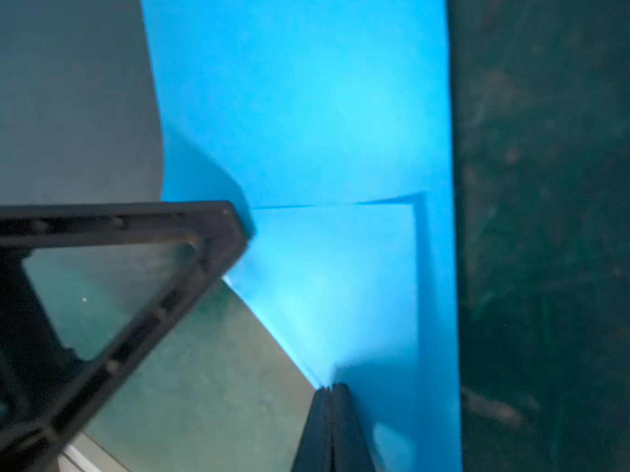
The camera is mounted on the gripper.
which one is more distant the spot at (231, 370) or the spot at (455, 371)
The spot at (231, 370)
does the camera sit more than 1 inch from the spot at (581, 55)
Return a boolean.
True
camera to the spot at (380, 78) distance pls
2.9 inches
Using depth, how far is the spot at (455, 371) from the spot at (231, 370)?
3.3 inches
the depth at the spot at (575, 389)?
2.7 inches
